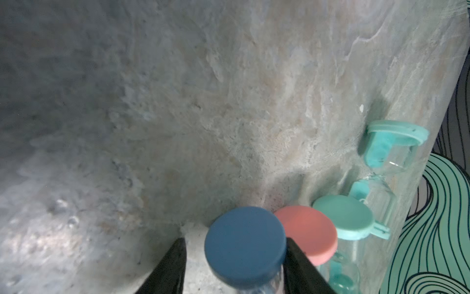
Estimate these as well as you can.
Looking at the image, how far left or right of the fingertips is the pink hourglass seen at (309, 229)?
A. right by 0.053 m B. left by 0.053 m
A
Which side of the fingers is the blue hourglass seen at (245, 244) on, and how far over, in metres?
Right by 0.007 m.
